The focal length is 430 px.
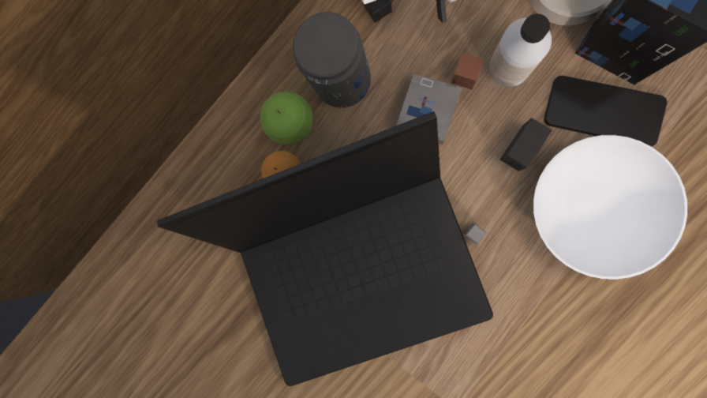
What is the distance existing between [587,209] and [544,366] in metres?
0.233

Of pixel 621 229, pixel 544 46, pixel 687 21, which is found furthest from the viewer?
pixel 621 229

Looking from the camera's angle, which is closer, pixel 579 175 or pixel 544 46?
pixel 544 46

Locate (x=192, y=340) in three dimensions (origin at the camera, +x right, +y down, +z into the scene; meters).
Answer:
(-0.256, 0.226, 0.681)

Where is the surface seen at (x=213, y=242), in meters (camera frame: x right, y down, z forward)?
(-0.190, 0.058, 0.579)

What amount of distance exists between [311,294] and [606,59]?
0.537m

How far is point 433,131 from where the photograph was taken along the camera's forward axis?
47.0cm

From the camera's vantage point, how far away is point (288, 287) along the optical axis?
65.0cm

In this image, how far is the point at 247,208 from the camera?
50.7 centimetres

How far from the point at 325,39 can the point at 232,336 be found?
1.524 ft

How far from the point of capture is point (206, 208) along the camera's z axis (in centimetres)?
47.0

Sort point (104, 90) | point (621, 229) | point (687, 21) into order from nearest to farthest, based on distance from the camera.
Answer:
point (687, 21) < point (621, 229) < point (104, 90)

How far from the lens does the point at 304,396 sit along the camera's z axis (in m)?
0.654

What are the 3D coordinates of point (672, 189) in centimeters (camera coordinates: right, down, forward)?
(41.9, -1.3, 55.9)

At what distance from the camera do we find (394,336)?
2.057 feet

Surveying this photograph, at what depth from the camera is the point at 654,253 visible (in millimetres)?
560

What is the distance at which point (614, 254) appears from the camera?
587 millimetres

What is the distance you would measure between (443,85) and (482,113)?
74 millimetres

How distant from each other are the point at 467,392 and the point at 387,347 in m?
0.132

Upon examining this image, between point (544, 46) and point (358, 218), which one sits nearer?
point (544, 46)

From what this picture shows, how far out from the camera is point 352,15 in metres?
0.669

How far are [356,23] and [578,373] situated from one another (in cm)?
61.2

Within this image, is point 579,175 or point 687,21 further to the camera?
point 579,175
